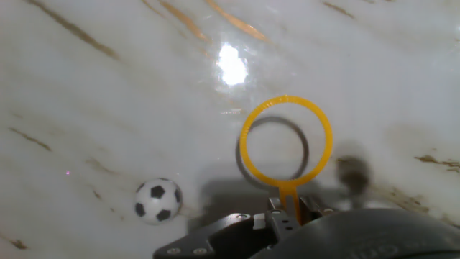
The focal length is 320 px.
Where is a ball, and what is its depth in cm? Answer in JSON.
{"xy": [159, 195], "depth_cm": 23.8}
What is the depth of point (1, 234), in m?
0.27
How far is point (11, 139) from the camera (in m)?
0.27
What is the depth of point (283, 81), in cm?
26.9
